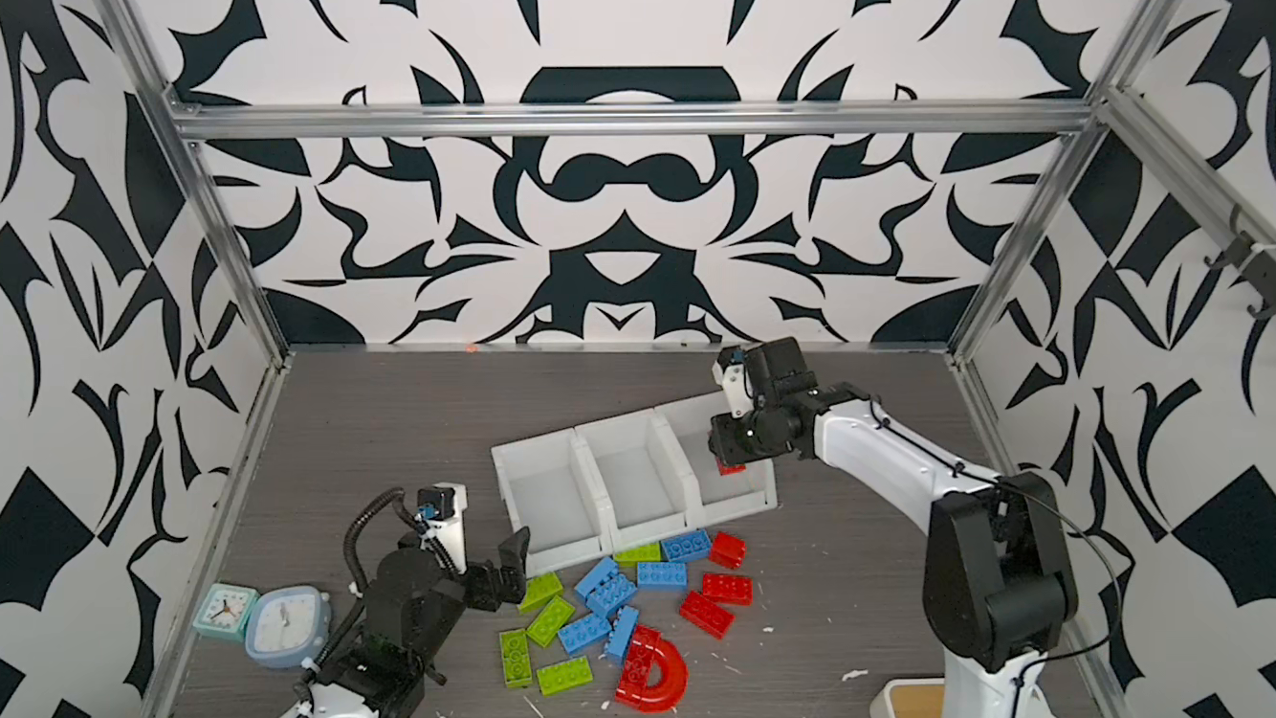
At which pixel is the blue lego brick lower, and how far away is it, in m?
(578, 635), 0.898 m
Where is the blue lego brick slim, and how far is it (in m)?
(625, 618), 0.904 m
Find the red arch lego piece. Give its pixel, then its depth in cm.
(653, 676), 88.0 cm
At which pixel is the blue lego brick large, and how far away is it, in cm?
(605, 588), 93.1 cm
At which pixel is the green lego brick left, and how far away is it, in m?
(515, 647), 0.891 m
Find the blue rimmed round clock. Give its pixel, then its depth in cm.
(286, 626), 89.2 cm
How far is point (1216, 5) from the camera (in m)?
0.793
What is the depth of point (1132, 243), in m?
0.906
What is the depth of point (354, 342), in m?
1.262
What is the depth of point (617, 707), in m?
0.862
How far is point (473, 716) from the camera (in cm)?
85.6
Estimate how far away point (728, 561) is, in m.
0.975
